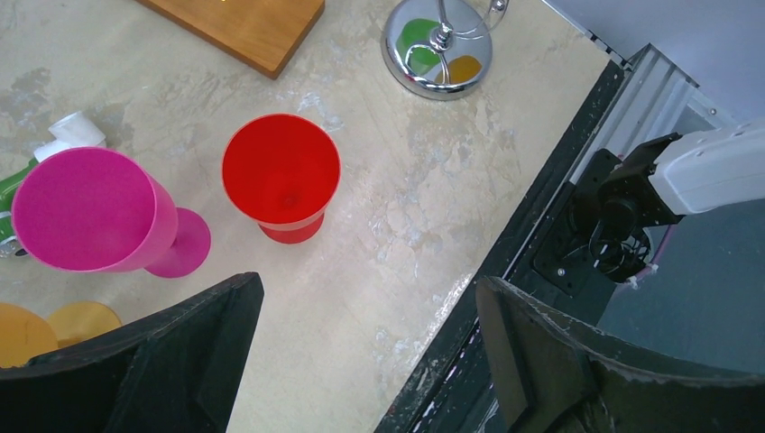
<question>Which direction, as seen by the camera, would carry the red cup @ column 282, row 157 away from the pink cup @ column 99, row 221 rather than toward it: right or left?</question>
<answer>Right</answer>
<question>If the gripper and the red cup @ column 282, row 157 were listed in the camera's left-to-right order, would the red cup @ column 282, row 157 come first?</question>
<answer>Yes</answer>
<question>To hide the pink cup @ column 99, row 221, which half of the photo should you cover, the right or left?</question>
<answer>Left</answer>
